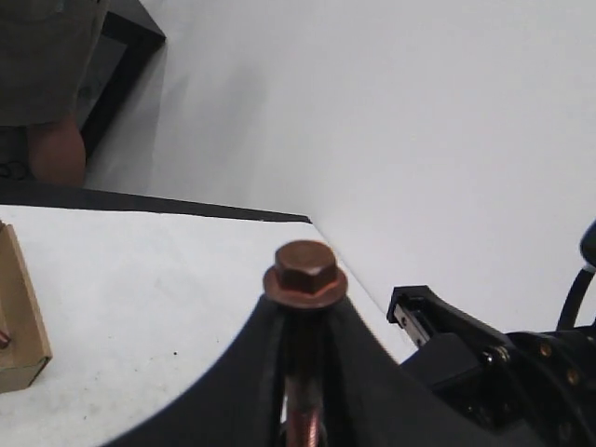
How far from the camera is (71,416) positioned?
379 mm

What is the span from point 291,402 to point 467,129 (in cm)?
70.3

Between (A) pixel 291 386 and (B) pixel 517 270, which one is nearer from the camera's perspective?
(A) pixel 291 386

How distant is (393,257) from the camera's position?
2.755 feet

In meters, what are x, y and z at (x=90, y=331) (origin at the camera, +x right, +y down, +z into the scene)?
(-0.203, 0.124, 0.452)

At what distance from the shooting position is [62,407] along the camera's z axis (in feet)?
1.249

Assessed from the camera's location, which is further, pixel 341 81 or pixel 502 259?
pixel 341 81

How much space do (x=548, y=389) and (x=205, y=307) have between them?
0.472m

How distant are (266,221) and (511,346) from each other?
70.1 cm

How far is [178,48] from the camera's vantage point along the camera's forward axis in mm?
1197

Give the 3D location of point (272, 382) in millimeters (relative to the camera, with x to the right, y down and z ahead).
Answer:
(-5, 31, 80)

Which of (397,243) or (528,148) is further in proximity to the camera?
(397,243)

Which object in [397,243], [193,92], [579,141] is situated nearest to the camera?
[579,141]

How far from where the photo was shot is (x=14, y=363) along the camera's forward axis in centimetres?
38.0

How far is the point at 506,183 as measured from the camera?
70.9cm

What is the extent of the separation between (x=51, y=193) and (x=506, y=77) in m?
0.655

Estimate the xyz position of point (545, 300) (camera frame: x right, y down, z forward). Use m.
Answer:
(0.359, 0.141, 0.676)

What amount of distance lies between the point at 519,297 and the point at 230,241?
17.64 inches

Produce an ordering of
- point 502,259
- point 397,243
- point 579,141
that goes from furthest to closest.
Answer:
point 397,243, point 502,259, point 579,141

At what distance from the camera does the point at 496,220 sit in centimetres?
72.0

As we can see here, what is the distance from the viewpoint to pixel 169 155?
1.226 m

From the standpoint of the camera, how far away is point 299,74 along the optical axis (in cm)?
95.4

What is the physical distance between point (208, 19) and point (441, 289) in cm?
82.7
